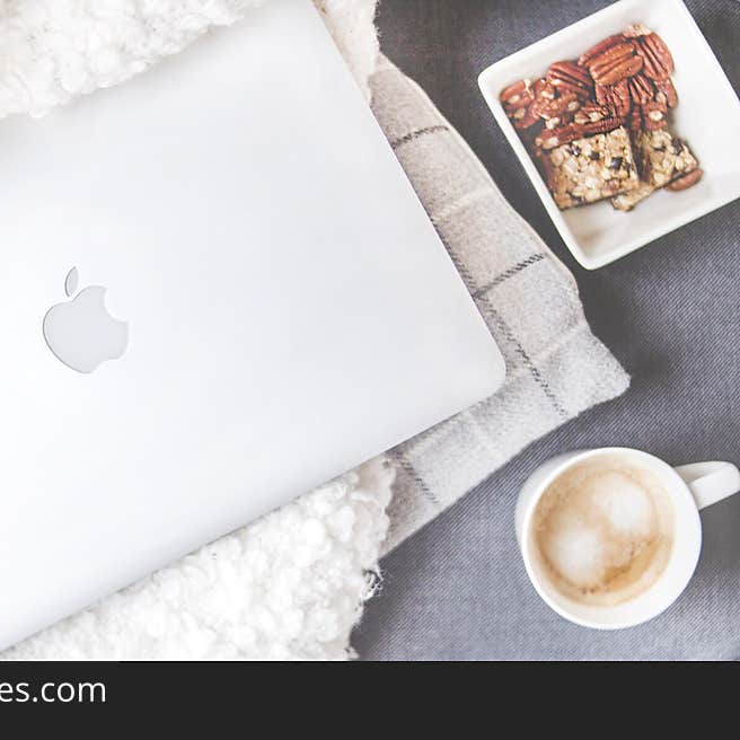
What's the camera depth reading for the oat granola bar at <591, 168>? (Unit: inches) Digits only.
25.5
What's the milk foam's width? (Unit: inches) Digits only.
2.7
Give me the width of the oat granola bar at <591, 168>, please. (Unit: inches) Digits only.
1.2
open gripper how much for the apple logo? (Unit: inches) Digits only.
1.6
